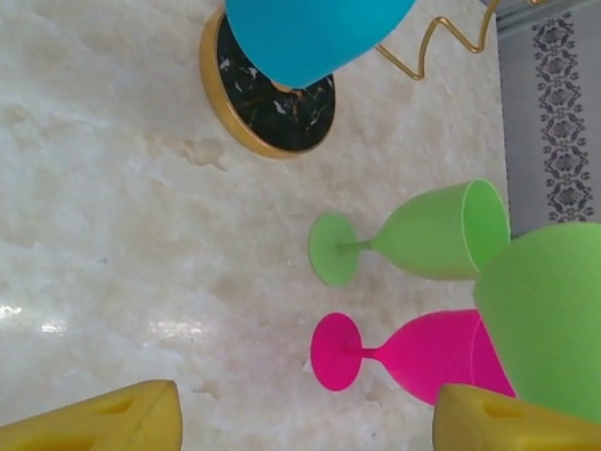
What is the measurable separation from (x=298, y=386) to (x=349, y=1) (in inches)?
13.40

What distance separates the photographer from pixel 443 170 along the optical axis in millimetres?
718

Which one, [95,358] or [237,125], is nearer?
[95,358]

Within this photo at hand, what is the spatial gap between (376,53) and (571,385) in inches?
20.03

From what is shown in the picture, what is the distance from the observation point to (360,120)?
23.61 inches

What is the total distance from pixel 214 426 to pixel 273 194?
205mm

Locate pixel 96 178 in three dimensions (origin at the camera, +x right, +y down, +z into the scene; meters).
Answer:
(-0.145, -0.033, 0.370)

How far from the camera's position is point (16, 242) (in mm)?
328

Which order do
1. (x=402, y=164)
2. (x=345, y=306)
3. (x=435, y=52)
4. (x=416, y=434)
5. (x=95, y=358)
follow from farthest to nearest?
1. (x=435, y=52)
2. (x=402, y=164)
3. (x=416, y=434)
4. (x=345, y=306)
5. (x=95, y=358)

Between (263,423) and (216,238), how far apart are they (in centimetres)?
16.1

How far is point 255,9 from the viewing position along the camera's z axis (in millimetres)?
276

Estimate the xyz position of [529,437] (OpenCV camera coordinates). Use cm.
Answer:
(3.1, 2.9, 7.0)

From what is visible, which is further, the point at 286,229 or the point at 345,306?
the point at 345,306

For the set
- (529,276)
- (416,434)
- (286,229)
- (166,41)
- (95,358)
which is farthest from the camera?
(416,434)

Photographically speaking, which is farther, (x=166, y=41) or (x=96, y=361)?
(x=166, y=41)

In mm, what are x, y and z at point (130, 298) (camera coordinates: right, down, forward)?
(-122, 52, 376)

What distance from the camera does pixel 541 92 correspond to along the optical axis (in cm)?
92.0

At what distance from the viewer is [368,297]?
56.6 cm

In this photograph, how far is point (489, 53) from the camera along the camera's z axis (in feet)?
2.91

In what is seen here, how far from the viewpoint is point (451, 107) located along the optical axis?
76.1cm

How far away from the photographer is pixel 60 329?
0.34 meters

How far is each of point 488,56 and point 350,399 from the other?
25.40 inches

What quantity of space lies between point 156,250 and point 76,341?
8.5 cm
